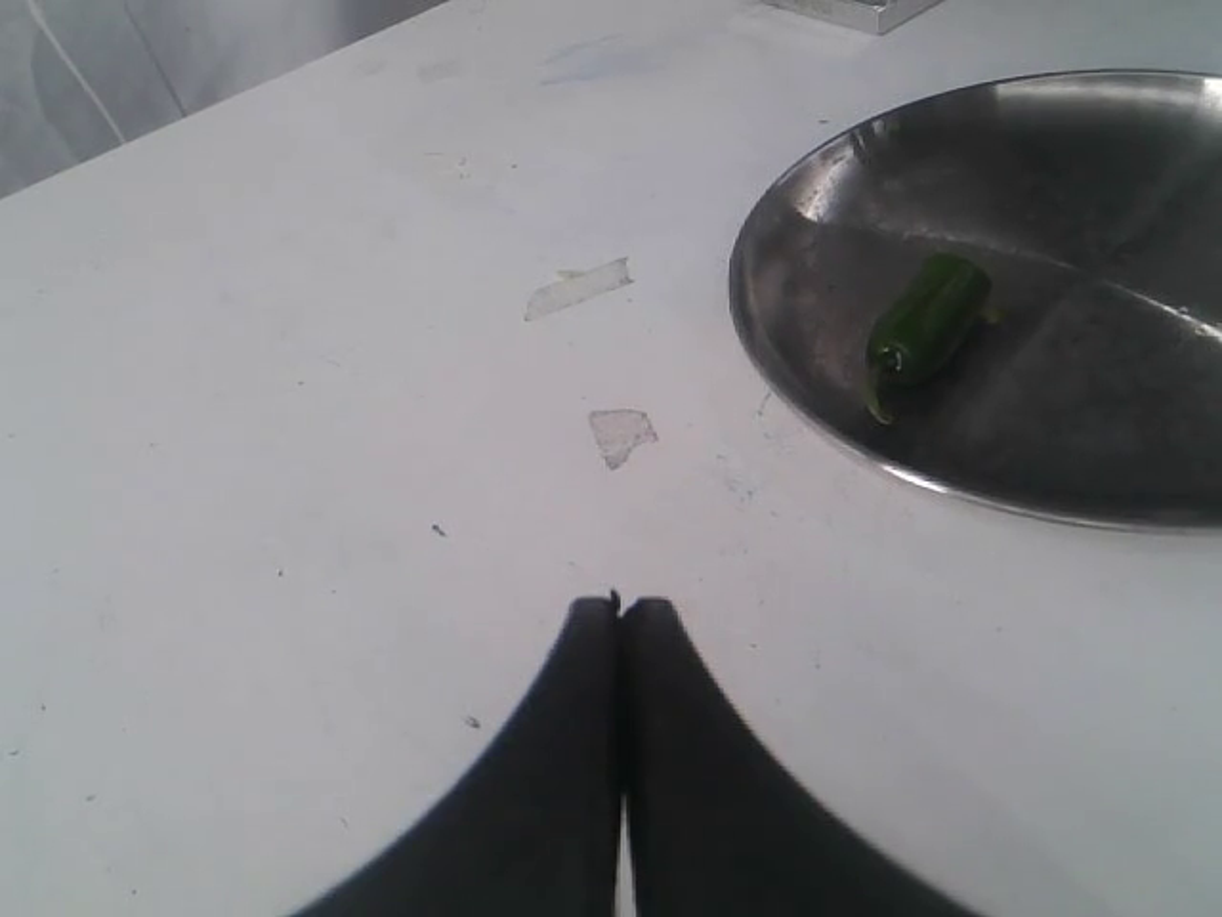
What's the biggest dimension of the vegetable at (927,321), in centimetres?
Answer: 5.9
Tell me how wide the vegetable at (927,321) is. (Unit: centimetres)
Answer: 2.5
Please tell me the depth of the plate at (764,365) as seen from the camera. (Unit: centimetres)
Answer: 32.8
